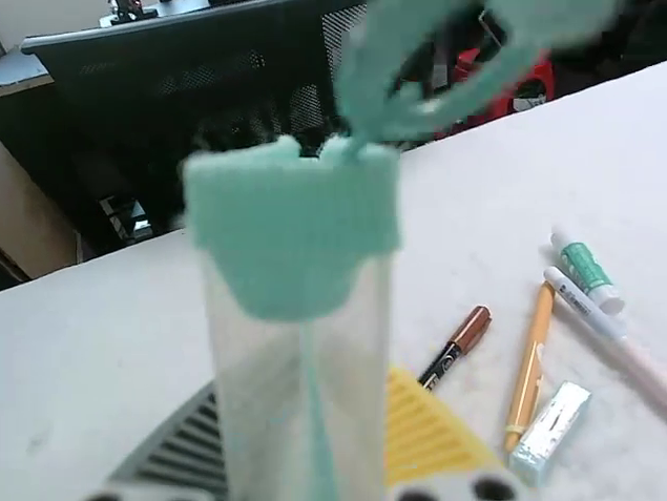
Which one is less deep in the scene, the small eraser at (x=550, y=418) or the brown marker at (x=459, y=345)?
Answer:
the small eraser
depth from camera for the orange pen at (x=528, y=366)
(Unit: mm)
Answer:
~286 millimetres
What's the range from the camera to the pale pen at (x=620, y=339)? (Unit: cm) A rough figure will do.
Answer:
~29 centimetres
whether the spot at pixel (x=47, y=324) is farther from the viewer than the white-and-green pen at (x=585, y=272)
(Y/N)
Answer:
Y
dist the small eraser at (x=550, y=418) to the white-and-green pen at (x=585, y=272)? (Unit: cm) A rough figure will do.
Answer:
~12 centimetres
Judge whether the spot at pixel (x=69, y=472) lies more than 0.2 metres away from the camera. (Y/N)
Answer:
Y
